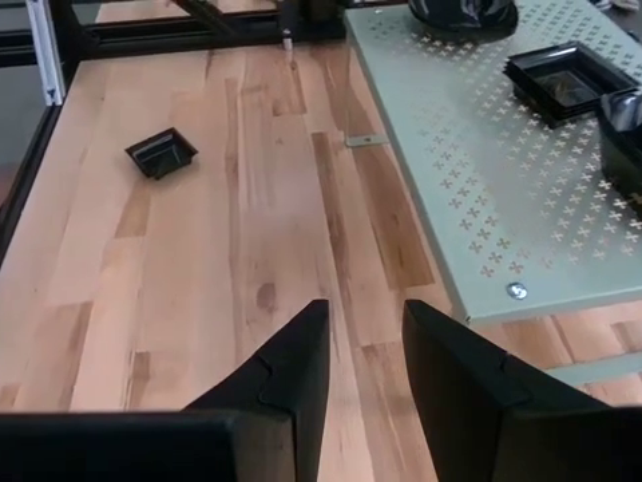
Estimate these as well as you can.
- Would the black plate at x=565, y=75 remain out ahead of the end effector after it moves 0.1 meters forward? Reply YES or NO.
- YES
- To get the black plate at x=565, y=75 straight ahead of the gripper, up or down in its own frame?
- Move the gripper up.
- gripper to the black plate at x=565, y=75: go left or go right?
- Confirmed: right.
